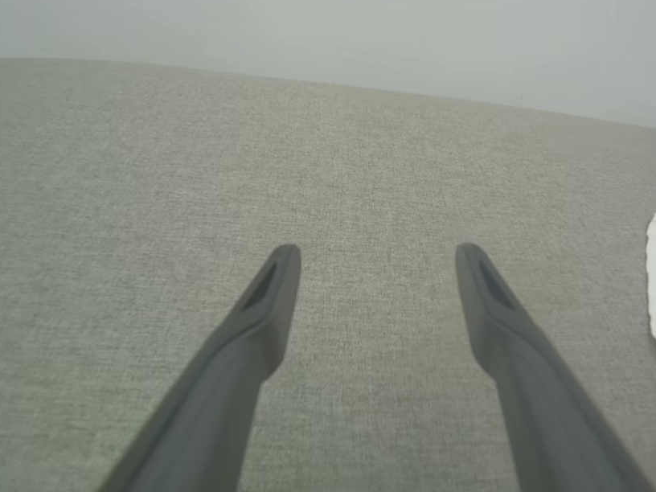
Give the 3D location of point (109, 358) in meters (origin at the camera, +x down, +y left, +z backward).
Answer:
(0.043, 0.082, -0.165)

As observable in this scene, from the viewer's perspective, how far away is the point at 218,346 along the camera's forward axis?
0.077m

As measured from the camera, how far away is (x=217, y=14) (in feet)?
1.588

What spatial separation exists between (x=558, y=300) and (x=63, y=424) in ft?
0.692

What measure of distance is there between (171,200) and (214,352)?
16.8 cm

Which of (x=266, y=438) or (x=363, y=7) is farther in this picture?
(x=363, y=7)

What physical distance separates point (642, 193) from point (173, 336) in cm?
31.2

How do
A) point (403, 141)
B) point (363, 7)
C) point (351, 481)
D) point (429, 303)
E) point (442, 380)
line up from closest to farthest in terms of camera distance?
point (351, 481) < point (442, 380) < point (429, 303) < point (403, 141) < point (363, 7)

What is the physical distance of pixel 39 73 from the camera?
34.3cm

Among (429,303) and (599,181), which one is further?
(599,181)

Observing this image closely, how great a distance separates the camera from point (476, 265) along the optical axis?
0.293ft

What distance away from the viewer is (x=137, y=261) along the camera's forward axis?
0.196 metres

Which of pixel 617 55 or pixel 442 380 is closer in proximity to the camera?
pixel 442 380

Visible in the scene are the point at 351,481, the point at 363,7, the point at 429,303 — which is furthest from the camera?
the point at 363,7

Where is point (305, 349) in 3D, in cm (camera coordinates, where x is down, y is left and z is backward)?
(4.2, 0.9, -16.7)

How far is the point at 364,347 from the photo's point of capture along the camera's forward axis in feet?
0.549

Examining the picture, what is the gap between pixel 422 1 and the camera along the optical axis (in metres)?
0.450

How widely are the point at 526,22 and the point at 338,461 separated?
1.756 feet

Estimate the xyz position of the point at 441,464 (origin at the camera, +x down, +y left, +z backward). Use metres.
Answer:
(0.078, -0.040, -0.138)

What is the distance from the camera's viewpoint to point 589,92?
507 mm

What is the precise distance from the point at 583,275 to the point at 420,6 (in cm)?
40.3

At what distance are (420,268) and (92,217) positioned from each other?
166 millimetres

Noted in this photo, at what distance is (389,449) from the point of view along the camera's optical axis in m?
0.142
